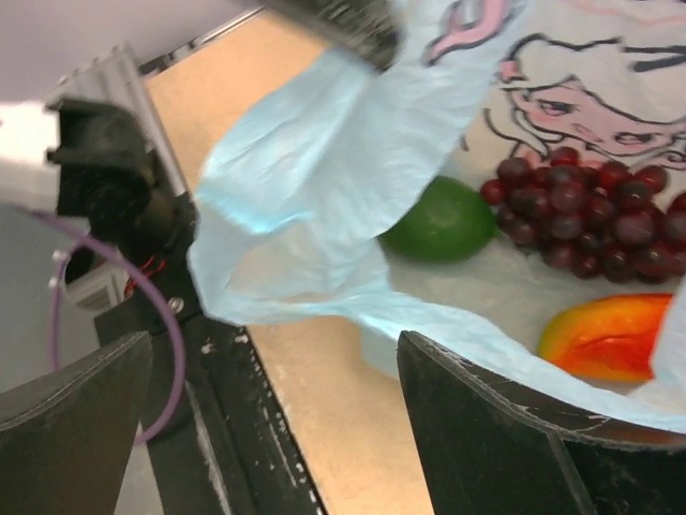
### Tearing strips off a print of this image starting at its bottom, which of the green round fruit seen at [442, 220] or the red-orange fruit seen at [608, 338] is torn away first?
The red-orange fruit.

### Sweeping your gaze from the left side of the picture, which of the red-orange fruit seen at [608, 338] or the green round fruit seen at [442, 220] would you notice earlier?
The green round fruit.

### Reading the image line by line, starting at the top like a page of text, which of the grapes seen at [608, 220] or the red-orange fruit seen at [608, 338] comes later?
The red-orange fruit.

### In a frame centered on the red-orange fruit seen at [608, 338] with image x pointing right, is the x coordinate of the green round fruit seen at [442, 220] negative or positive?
Negative.

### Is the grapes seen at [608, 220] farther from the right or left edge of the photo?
Left.

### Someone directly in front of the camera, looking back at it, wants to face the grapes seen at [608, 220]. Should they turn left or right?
Left.

